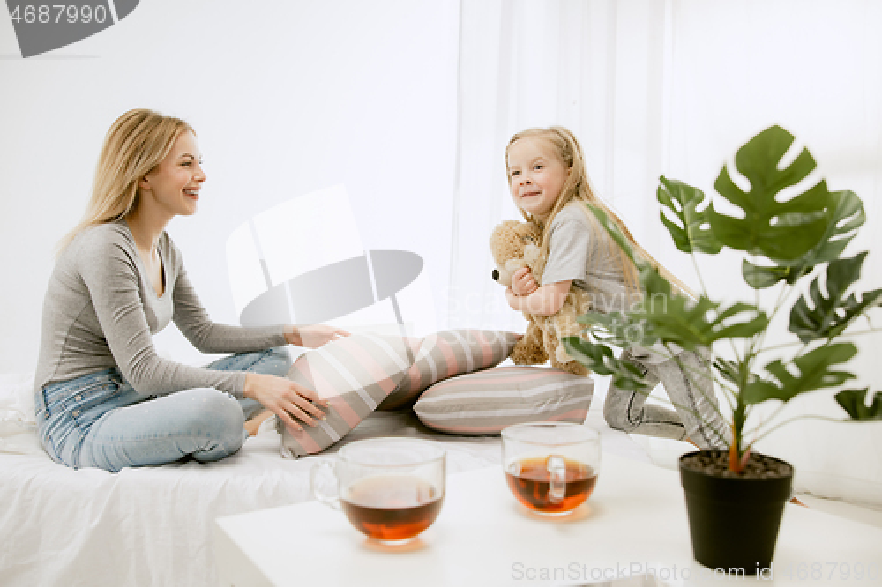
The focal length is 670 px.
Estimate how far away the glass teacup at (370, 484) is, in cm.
64.4
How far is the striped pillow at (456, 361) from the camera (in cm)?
156.7
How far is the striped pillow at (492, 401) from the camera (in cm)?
144.8
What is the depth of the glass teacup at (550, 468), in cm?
71.8
